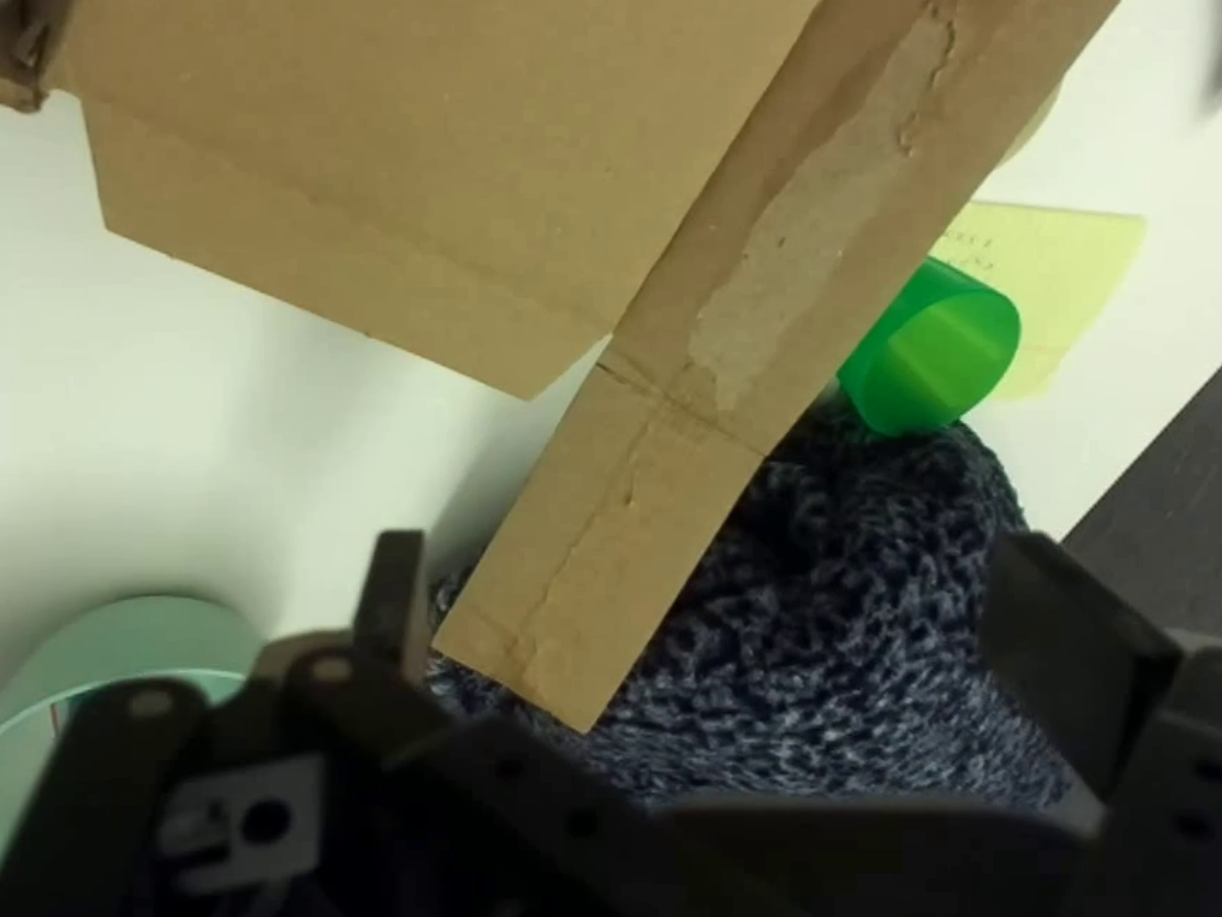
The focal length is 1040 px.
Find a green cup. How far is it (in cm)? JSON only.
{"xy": [934, 347], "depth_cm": 47.0}
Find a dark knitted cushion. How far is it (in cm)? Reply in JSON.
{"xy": [794, 630], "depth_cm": 43.4}
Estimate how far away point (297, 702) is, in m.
0.110
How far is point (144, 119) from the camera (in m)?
0.248
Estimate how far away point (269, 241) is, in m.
0.269
